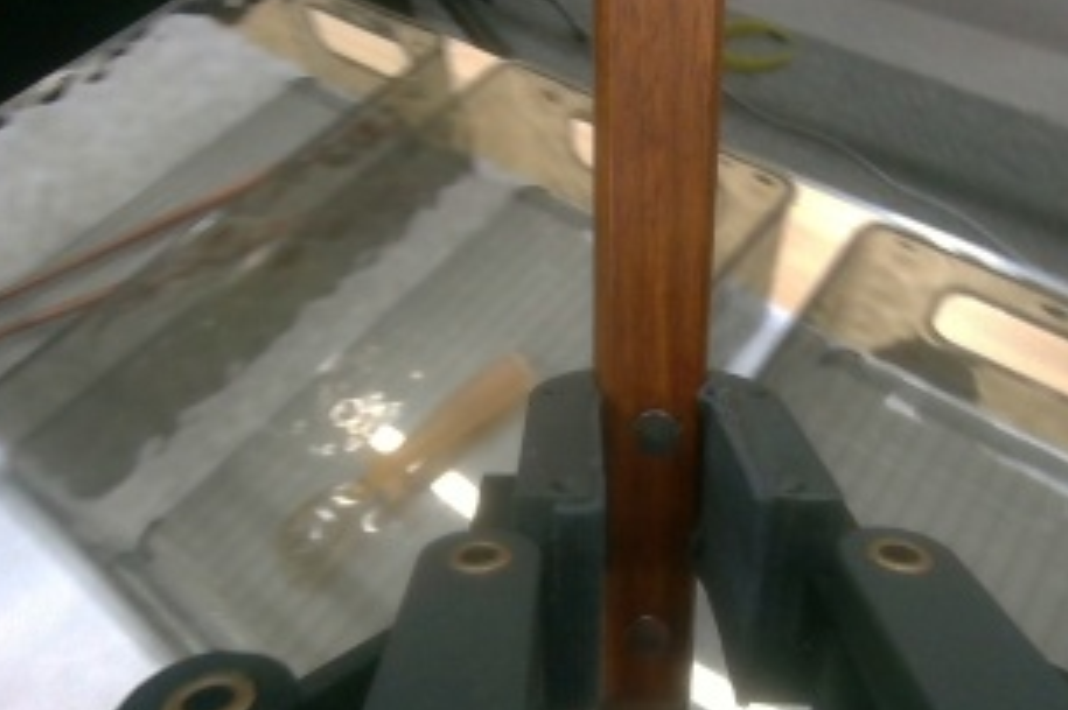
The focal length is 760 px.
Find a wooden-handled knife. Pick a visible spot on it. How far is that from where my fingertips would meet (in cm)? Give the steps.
Where the fingertips would meet: at (640, 440), depth ~ 11.2 cm
Wooden-handled knife: at (653, 313), depth ~ 8.6 cm
Ahead = object depth - fingertip depth = 8.6 - 11.2 = -2.6 cm
Right of the fingertips ~ -0.1 cm
Down from the fingertips ~ -1.6 cm
Total distance = sqrt(ahead**2 + right**2 + down**2) = sqrt((-2.6)**2 + (-0.1)**2 + (-1.6)**2) = 3.1 cm
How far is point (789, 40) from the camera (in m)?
1.568
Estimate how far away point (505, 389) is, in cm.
32.3
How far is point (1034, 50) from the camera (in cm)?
150.0
